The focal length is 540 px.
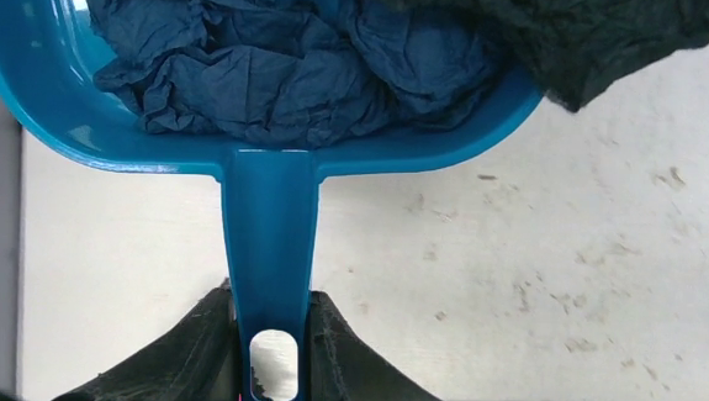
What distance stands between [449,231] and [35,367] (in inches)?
15.12

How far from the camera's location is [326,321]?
0.11 meters

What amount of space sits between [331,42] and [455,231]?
1.049ft

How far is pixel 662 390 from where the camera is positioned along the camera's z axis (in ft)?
1.31

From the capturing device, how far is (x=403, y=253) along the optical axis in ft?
1.38

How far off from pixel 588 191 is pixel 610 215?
0.02 metres

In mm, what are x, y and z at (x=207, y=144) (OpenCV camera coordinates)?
(-32, -12, 114)

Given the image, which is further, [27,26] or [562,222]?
[562,222]

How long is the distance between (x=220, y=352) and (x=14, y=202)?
0.48 metres

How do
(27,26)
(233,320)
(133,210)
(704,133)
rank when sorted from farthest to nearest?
(133,210) > (704,133) > (233,320) > (27,26)

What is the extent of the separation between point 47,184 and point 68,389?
0.607 ft

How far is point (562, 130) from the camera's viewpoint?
0.41 metres

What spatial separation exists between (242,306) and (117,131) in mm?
48

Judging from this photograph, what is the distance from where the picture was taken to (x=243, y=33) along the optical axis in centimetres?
11.4

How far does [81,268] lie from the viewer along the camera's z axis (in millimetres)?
443

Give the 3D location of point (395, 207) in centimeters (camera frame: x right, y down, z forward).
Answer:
(3.0, 0.6, 42.1)

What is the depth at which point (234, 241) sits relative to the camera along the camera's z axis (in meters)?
0.11

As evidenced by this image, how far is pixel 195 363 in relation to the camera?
8.8 centimetres

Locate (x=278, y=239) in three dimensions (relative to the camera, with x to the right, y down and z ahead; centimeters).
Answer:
(-1.7, 0.9, 11.5)

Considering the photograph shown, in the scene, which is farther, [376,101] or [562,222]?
[562,222]

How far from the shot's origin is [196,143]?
11.5 centimetres

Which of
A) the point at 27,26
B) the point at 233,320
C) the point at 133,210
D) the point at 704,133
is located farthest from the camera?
the point at 133,210

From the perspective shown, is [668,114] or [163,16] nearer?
[163,16]
